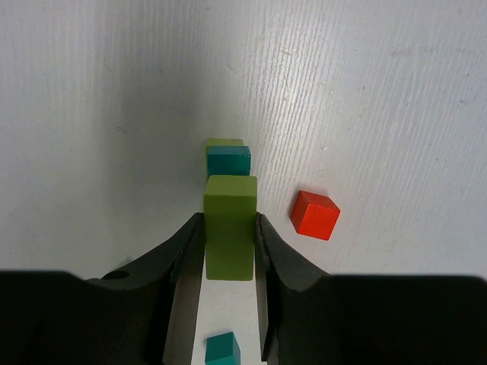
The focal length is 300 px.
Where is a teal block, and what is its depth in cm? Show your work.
Position in the image: (227, 160)
Edge pixels: (207, 161), (250, 161)
Apparent span = 250 - 207 = 43 px
Real span ≈ 2.4 cm
Distance = focal length · real span / apparent span = 300 · 2.4 / 43 = 16.7 cm
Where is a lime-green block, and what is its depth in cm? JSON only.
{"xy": [230, 195], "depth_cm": 13.7}
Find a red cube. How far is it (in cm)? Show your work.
Position in the image: (315, 214)
Edge pixels: (292, 210), (335, 221)
Apparent span = √((335 - 292)² + (221 - 210)²) = 44 px
Real span ≈ 3.2 cm
Distance = focal length · real span / apparent span = 300 · 3.2 / 44 = 21.8 cm
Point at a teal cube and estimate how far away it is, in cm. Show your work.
Position in the image: (222, 347)
Edge pixels: (206, 348), (239, 348)
Apparent span = 239 - 206 = 33 px
Real span ≈ 2.9 cm
Distance = focal length · real span / apparent span = 300 · 2.9 / 33 = 26.4 cm
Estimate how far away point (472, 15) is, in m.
0.191
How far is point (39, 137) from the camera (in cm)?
20.5
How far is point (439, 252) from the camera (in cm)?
25.2
